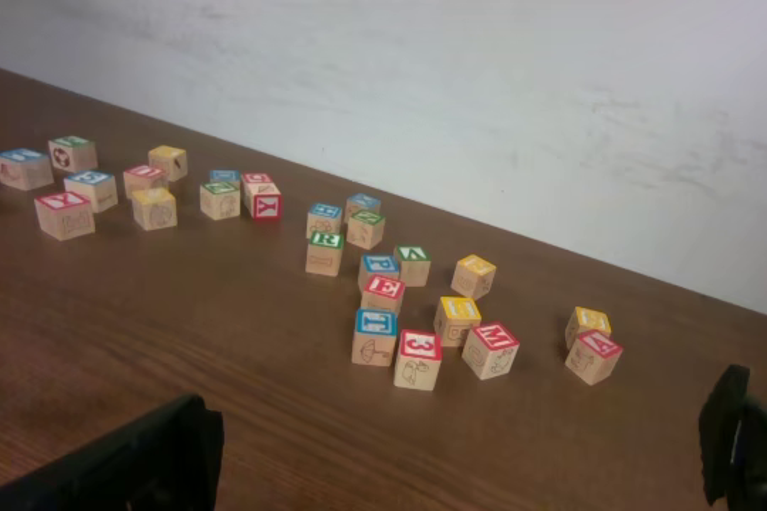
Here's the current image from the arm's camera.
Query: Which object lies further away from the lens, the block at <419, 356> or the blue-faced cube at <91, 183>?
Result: The blue-faced cube is more distant.
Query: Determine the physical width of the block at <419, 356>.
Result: Around 3.0 centimeters, I'd say.
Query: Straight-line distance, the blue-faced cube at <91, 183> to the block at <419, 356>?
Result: Looks like 37.2 centimeters.
